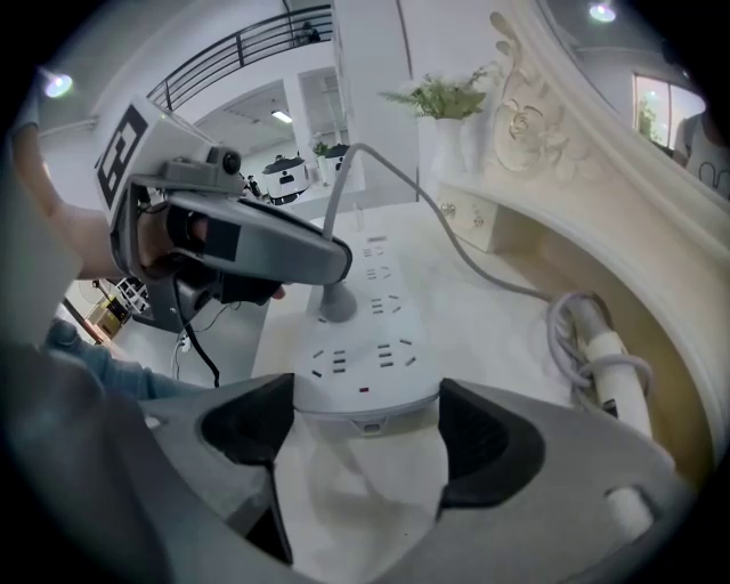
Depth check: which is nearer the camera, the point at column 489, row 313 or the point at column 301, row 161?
the point at column 489, row 313

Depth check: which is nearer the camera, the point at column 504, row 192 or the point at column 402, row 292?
the point at column 402, row 292

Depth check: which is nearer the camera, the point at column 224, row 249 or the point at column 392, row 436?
the point at column 224, row 249

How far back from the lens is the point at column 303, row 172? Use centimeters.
about 175.9 centimeters

